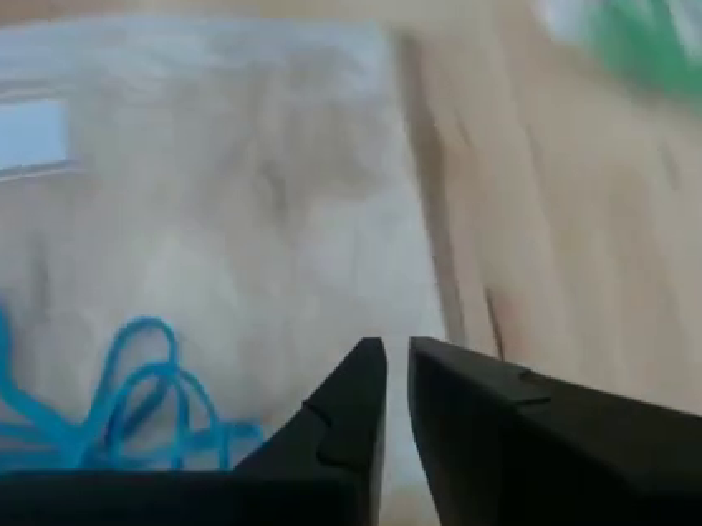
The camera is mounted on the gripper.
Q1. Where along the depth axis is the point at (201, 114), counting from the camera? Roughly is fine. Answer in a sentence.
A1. The depth is 175 mm.

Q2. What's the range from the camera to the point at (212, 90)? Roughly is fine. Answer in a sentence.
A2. It's 178 mm away.

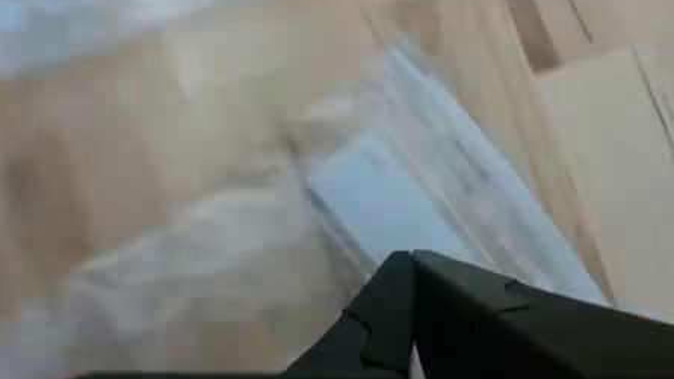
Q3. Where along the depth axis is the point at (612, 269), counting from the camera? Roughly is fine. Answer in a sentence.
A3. The depth is 130 mm.

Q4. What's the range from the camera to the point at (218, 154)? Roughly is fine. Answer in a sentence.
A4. It's 120 mm away.

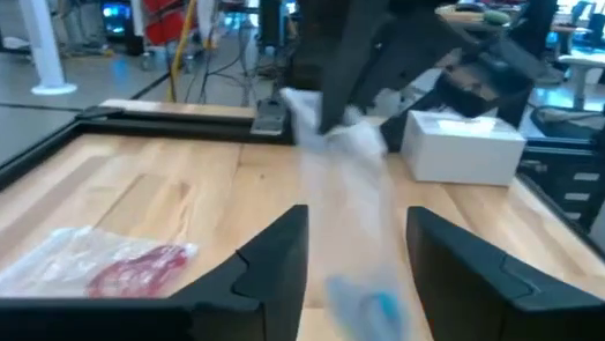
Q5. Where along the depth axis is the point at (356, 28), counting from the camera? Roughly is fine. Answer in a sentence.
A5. The depth is 170 mm.

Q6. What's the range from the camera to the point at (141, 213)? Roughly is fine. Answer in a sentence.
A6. It's 452 mm away.

